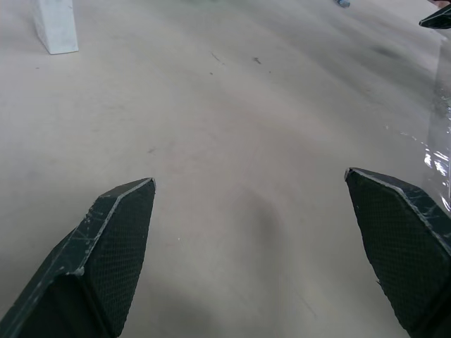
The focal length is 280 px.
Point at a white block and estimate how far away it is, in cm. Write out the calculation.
Location: (57, 24)
Opposite edges: (35, 28), (74, 23)
Size in pixels = √((74 − 35)² + (28 − 23)²) = 39 px
True size ≈ 2.3 cm
Distance = focal length × true size / size in pixels = 280 × 2.3 / 39 = 16.5 cm
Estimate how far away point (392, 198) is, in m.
0.072
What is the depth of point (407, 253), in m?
0.067
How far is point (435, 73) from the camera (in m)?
0.328
